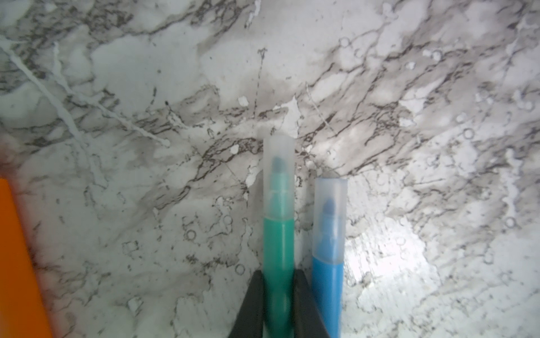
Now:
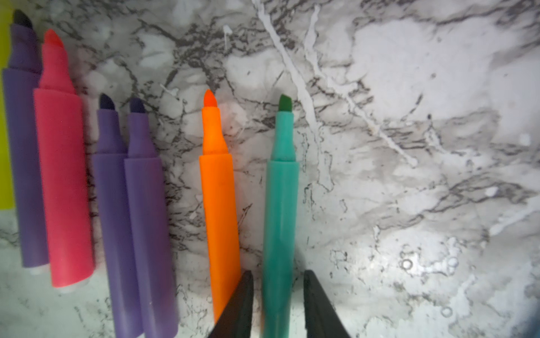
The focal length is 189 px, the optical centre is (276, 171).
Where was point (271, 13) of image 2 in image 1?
[20, 55]
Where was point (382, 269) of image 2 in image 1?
[172, 247]
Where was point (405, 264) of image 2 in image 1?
[189, 235]
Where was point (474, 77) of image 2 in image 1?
[188, 65]
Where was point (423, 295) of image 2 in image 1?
[214, 260]
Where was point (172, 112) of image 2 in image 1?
out of view
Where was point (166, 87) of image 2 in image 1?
out of view
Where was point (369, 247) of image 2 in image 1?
[154, 229]
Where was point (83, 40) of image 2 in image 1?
out of view
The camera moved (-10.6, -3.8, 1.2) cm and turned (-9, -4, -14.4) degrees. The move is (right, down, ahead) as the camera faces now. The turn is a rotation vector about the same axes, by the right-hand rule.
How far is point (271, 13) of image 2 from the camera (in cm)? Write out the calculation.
In image 1: (20, 55)
Lens distortion: small, but non-square pixels can throw off triangulation
Depth ≈ 8.4 cm
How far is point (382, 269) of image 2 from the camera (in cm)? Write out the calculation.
In image 1: (172, 247)
Lens distortion: small, but non-square pixels can throw off triangulation
Depth ≈ 9.4 cm
